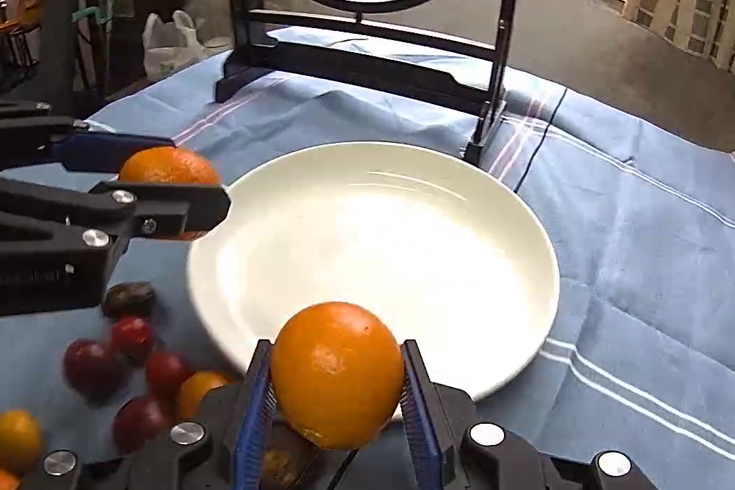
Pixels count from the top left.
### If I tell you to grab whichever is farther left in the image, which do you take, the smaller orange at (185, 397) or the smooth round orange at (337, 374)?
the smaller orange

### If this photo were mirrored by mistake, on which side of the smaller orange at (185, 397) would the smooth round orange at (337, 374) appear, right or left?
left

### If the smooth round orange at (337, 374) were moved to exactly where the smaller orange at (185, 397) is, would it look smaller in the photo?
yes

